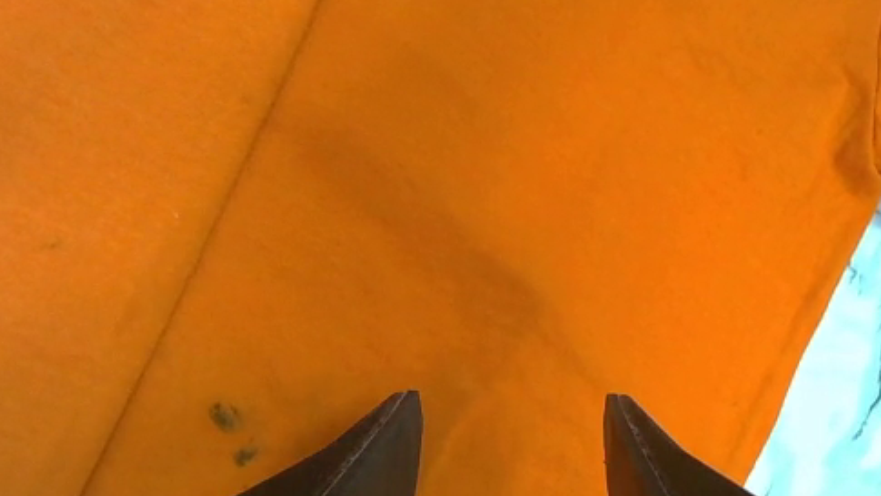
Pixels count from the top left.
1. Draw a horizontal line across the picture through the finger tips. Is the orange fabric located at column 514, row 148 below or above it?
The orange fabric located at column 514, row 148 appears above the finger tips in the picture.
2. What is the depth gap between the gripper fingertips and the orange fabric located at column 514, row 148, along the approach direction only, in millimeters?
64 mm from the fingertips.
